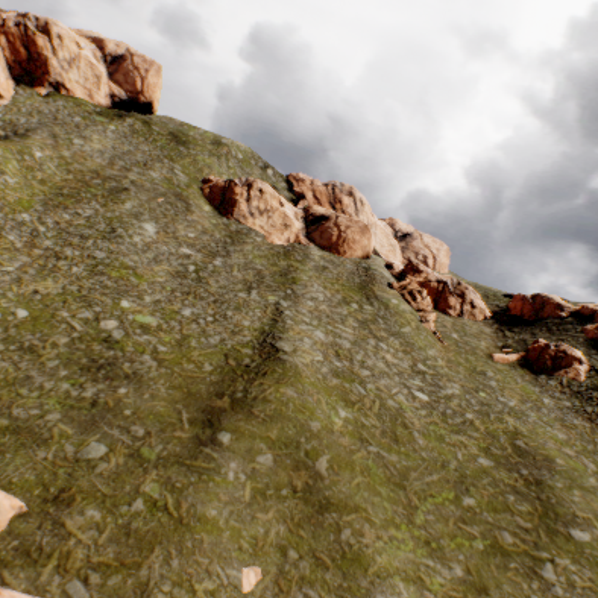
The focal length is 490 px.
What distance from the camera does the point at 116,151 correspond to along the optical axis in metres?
68.3

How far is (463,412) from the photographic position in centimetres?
3874

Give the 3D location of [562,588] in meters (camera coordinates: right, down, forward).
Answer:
(12.91, 14.06, 23.31)

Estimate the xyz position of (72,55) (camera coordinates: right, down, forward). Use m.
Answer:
(-34.73, -37.86, 77.00)

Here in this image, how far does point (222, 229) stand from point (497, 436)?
127ft

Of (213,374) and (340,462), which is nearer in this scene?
(340,462)

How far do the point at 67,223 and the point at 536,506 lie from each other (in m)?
45.6

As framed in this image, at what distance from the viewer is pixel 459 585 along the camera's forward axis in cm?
2303

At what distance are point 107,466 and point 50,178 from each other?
40.2m

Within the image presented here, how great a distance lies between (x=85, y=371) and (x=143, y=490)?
36.7 ft

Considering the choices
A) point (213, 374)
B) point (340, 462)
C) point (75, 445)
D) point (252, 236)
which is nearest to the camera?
point (75, 445)

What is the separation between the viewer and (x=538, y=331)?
57.1 m

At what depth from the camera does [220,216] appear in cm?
6377

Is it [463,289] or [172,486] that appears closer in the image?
[172,486]

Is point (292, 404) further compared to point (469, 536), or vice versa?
point (292, 404)

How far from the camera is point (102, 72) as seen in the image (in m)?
79.7

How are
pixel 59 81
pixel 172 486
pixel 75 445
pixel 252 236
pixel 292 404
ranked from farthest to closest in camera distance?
1. pixel 59 81
2. pixel 252 236
3. pixel 292 404
4. pixel 75 445
5. pixel 172 486

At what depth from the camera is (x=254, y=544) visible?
75.8ft

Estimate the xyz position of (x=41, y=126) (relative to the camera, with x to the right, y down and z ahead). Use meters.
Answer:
(-32.77, -22.34, 64.95)

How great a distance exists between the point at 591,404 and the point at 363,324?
22.0 m

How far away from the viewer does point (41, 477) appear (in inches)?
966

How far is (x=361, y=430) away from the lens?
1286 inches

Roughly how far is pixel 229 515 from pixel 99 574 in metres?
5.90
